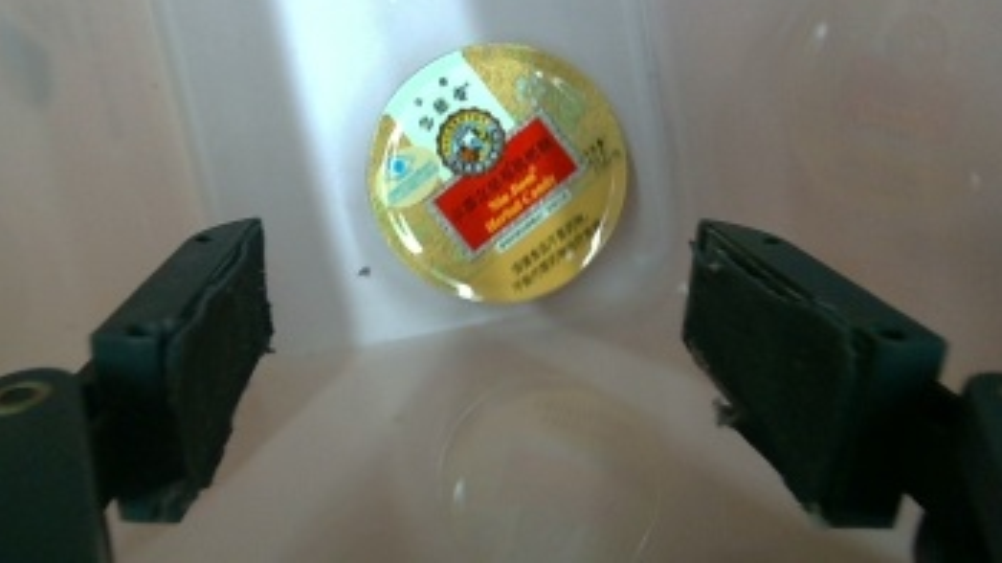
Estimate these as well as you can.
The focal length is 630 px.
Estimate the round gold candy tin near (501, 156)'s real width, not how big it looks in the image.
[a] 6.8cm
[b] 11.2cm

a

What's the camera's distance to the round gold candy tin near (501, 156)?
[a] 24.4cm
[b] 11.4cm
[c] 35.7cm
[d] 16.6cm

d

